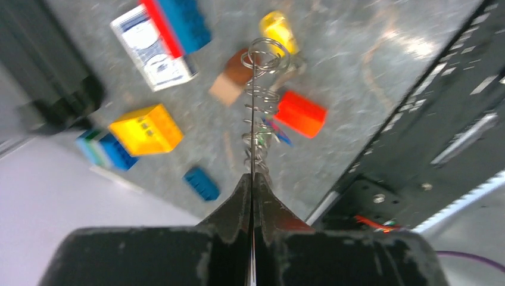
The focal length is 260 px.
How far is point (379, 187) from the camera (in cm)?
31.8
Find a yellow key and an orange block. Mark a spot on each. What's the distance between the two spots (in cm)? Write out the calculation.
Yellow key: at (274, 25), depth ~ 23.9 cm
Orange block: at (300, 114), depth ~ 26.8 cm
Offset in the image plane ~ 8.5 cm
Depth offset = 26.8 - 23.9 = 2.9 cm
Distance = sqrt(offset in the image plane**2 + depth offset**2) = sqrt(8.5**2 + 2.9**2) = 9.0 cm
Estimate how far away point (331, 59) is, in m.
0.246
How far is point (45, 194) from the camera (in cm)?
60.4
